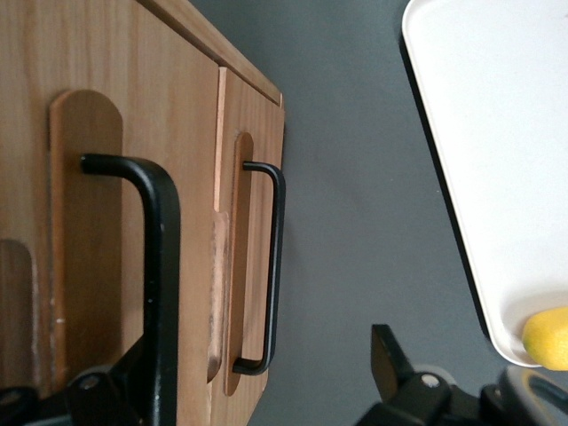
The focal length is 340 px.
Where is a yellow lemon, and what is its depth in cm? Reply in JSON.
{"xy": [545, 332], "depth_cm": 30.4}
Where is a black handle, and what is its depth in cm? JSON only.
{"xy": [154, 386], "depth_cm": 11.4}
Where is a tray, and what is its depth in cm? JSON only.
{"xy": [490, 58], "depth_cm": 32.2}
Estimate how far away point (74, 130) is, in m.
0.110
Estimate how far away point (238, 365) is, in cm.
27.8
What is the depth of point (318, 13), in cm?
35.6
